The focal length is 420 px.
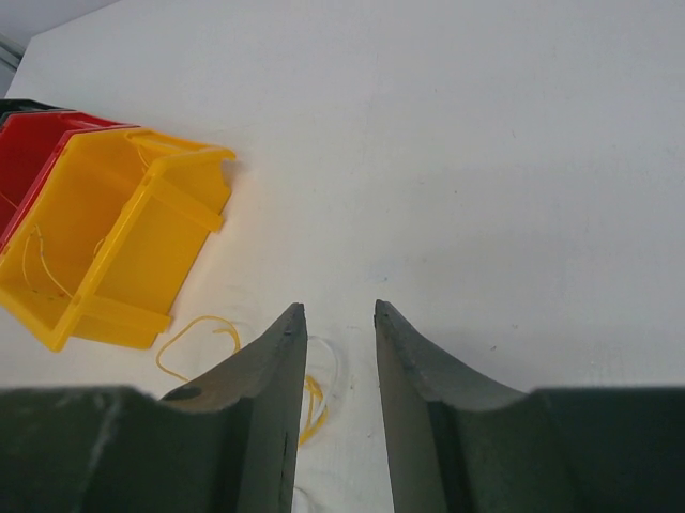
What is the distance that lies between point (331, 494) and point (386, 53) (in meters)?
0.319

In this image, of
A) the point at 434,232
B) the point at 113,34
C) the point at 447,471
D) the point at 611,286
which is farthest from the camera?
the point at 113,34

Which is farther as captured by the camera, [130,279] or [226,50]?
[226,50]

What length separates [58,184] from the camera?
33.0cm

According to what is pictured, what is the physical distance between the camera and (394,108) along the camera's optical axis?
313mm

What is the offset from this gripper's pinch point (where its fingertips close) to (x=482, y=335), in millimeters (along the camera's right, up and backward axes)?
(79, -23, -85)

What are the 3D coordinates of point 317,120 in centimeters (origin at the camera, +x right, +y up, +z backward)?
(-2.2, 11.6, -34.1)

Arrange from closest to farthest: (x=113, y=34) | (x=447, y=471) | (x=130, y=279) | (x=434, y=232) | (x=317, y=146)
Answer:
(x=447, y=471)
(x=434, y=232)
(x=130, y=279)
(x=317, y=146)
(x=113, y=34)

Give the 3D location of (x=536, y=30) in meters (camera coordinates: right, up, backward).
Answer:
(0.134, 0.161, -0.286)

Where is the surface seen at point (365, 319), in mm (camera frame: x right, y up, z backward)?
(14, -36, -265)

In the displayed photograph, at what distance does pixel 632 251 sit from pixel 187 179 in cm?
28.2

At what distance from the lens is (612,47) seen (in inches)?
10.24

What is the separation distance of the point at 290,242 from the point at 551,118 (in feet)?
0.631

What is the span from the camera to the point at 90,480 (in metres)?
0.030

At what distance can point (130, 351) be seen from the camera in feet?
1.106

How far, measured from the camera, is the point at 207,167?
0.315 meters

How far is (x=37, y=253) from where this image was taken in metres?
0.332

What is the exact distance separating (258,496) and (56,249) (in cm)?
35.5

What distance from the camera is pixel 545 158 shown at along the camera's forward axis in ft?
0.832

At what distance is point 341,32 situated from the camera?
0.364 metres

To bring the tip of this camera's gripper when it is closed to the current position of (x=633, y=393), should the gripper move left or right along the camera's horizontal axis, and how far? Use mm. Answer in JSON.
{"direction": "right", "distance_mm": 25}

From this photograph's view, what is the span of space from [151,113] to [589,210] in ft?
1.381

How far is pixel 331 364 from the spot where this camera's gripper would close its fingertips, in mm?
124

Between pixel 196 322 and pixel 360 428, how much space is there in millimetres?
153

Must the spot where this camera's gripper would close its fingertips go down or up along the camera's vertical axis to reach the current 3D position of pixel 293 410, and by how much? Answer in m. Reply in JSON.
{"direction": "down", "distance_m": 0.019}

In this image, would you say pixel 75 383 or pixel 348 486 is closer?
pixel 348 486

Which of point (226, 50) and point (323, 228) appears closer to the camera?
point (323, 228)
